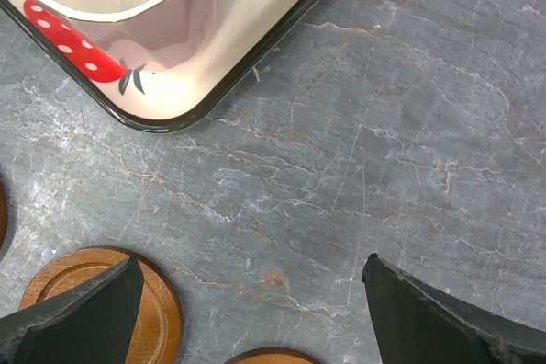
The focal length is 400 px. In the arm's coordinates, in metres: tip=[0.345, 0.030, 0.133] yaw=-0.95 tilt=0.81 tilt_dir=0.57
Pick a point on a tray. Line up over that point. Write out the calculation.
Tray: pixel (173, 116)
Where the gripper would land: (244, 232)
Gap right in the image: about -0.046 m
Gap up in the image: about 0.076 m
Image right, in the arm's axes = (cos(yaw), sin(yaw)) = (cos(-0.95), sin(-0.95)) = (0.582, -0.813)
Image up, in the arm's axes = (-sin(yaw), cos(yaw)) = (0.813, 0.582)
Move = gap right * image right + gap up * image up = -0.046 * (0.582, -0.813) + 0.076 * (0.813, 0.582) = (0.035, 0.082) m
New position = tip + move = (0.345, 0.030) + (0.035, 0.082) = (0.380, 0.112) m
Length of the move = sqrt(0.035^2 + 0.082^2) = 0.089 m
Lined up to begin with (within 0.02 m)? 0.089 >= 0.02, so no
